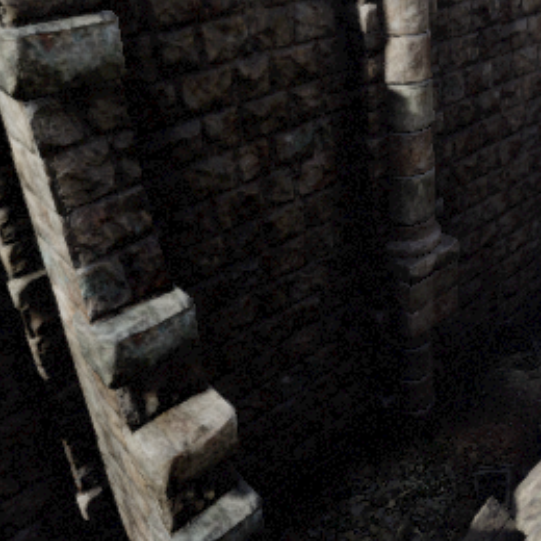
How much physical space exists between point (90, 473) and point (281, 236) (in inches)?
130

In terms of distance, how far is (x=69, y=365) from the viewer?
732 cm

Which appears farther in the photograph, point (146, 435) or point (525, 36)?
point (525, 36)

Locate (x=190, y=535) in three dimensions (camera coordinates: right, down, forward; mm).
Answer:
(-629, 2325, 6470)

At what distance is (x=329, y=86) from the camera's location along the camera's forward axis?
320 inches

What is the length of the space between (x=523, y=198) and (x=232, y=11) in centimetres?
661

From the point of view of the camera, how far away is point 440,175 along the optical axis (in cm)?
983

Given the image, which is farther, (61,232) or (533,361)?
(533,361)

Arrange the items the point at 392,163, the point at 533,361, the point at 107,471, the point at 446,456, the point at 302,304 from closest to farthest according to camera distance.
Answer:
the point at 107,471, the point at 392,163, the point at 302,304, the point at 446,456, the point at 533,361

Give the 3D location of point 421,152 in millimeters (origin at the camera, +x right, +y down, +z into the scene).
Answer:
(1994, -1558, 8525)

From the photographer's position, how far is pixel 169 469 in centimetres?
608

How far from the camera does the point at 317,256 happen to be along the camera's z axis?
9.04 meters

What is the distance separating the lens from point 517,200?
1118cm

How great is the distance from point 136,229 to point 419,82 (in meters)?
4.07

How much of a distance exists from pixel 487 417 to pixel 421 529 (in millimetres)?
2449

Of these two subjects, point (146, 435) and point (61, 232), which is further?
point (146, 435)

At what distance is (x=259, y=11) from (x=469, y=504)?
7.33 m

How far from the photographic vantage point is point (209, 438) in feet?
20.4

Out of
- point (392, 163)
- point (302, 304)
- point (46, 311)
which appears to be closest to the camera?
point (46, 311)

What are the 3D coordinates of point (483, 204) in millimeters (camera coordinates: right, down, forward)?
(3575, -1094, 10683)

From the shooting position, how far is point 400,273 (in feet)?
30.1

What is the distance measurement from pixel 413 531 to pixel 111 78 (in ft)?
23.9

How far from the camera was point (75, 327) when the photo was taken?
6.35 metres
